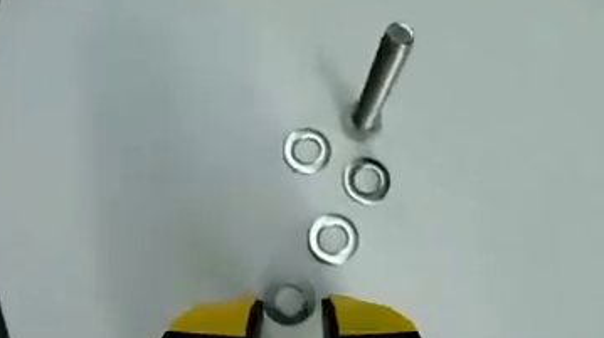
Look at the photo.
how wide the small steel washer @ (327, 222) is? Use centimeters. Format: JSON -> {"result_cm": 1.9}
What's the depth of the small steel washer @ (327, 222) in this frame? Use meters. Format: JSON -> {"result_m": 0.134}
